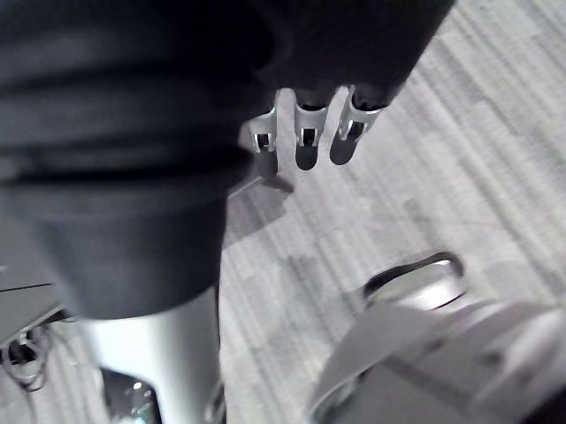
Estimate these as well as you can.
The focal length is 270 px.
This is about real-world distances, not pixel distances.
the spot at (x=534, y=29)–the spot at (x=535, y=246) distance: 0.447 m
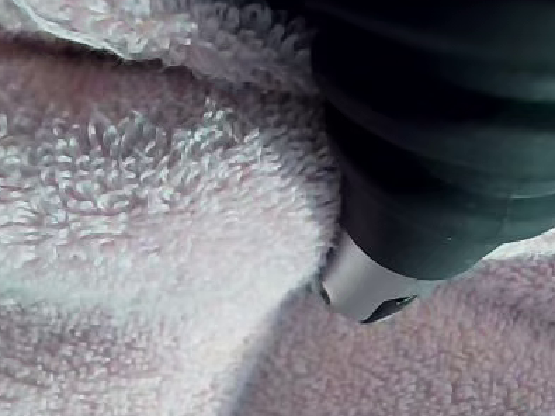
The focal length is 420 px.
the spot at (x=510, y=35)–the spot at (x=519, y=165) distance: 0.018 m
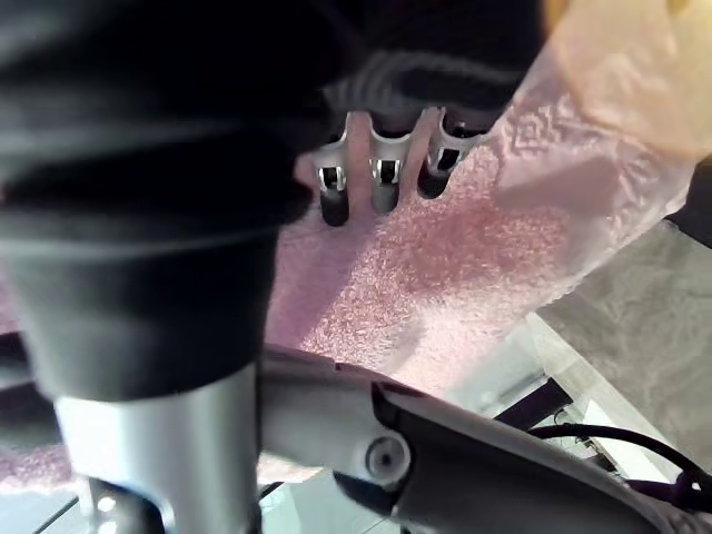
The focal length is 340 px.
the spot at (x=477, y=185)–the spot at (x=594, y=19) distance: 0.094 m
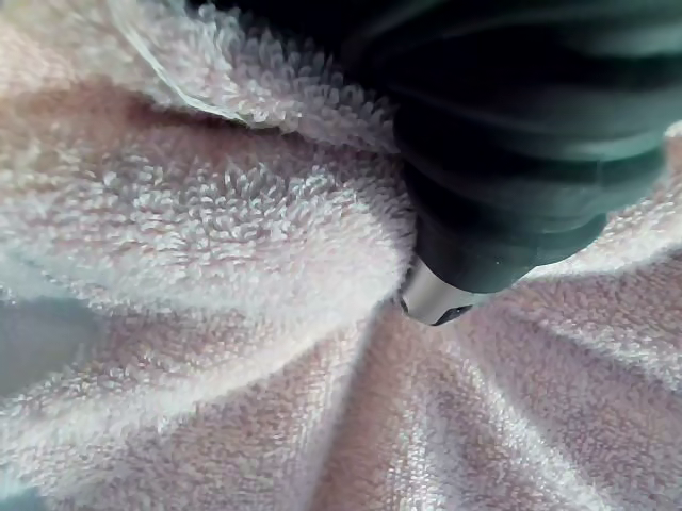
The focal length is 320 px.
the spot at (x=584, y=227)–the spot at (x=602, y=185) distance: 0.012 m
